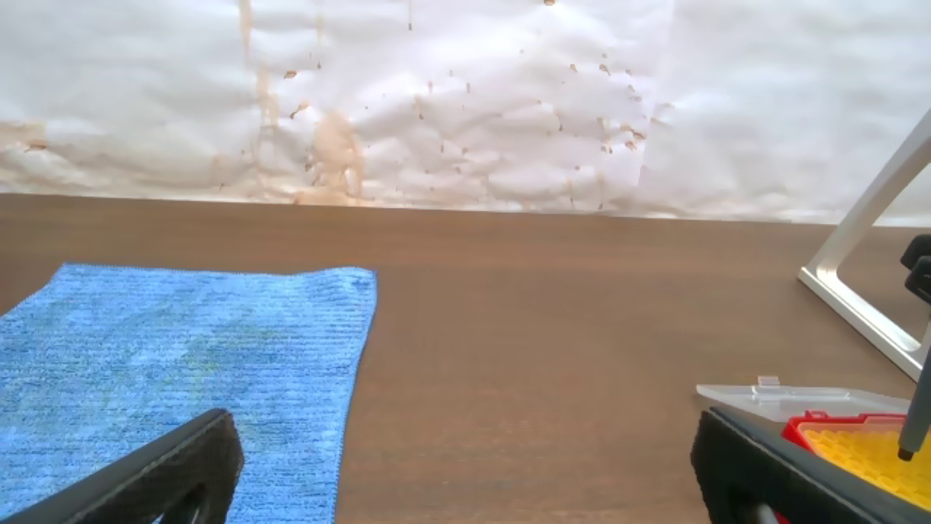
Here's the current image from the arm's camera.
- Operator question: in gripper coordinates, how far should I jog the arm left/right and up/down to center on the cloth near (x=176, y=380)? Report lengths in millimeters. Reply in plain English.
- To line the gripper up with the cloth near (x=176, y=380) in its own frame, it should move 207 mm left and 146 mm down.
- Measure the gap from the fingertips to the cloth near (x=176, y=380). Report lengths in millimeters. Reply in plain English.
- Distance from the claw tips to the cloth near (x=176, y=380) is estimated at 307 mm.
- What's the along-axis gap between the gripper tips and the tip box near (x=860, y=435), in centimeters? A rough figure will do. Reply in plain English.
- The axial distance from the jaws to the tip box near (x=860, y=435) is 13 cm.
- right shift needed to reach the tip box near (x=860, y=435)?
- Yes
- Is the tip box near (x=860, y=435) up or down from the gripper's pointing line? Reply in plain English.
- In the gripper's frame, the vertical direction toward the tip box near (x=860, y=435) is down.
